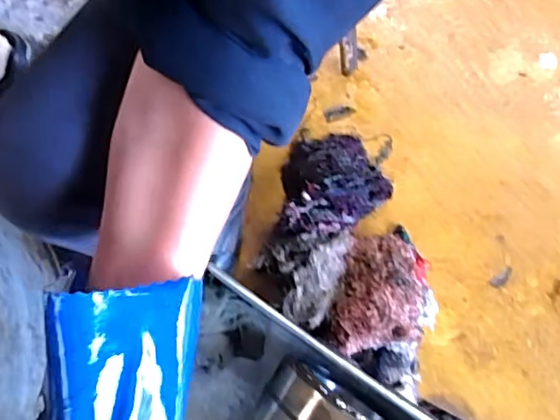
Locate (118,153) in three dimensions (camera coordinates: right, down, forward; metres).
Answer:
(-0.097, -0.034, 0.322)

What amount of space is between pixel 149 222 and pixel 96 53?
0.419 ft

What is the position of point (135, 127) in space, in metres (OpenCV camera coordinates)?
(-0.085, -0.049, 0.318)

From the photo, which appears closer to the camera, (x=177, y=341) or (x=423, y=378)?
(x=177, y=341)

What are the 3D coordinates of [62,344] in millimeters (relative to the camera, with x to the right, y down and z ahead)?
(-108, 67, 267)

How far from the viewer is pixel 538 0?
926 millimetres

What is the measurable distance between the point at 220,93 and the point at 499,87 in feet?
2.322

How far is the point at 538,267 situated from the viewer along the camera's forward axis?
791mm

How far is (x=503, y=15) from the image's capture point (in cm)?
91.0

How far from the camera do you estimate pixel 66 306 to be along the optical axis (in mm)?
263

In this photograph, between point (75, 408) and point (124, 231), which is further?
point (124, 231)

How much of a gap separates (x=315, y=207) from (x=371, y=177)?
0.119m

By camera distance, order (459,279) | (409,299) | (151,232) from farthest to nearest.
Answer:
(459,279) → (409,299) → (151,232)

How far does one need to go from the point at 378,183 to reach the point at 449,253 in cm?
14.7

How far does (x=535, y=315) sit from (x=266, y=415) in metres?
0.464

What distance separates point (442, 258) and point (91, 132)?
23.38 inches

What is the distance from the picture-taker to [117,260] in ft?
0.997

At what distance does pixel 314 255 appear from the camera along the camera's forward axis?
72.2cm

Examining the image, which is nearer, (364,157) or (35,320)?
(35,320)

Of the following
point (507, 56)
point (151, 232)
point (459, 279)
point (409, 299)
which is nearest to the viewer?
point (151, 232)

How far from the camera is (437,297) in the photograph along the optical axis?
0.771 m

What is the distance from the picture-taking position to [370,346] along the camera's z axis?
702mm

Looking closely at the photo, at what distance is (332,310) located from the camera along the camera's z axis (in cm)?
72.2
